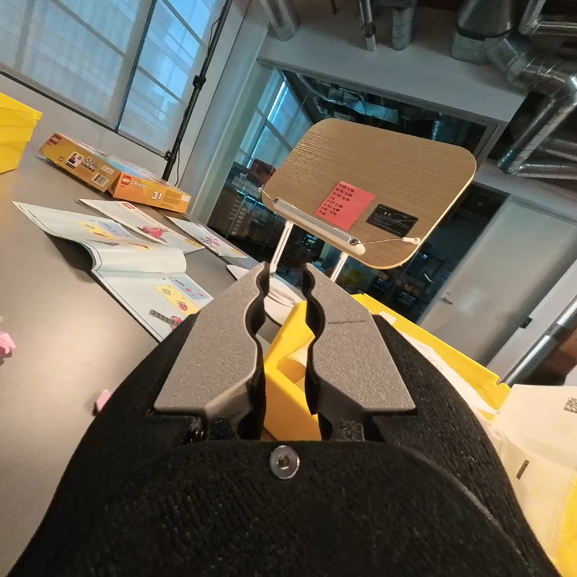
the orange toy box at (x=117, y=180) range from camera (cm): 54.0
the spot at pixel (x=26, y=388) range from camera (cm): 14.1
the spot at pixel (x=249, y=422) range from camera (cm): 18.6
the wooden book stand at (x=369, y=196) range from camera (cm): 43.5
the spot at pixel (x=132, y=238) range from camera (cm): 40.1
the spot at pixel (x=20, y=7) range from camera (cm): 187.5
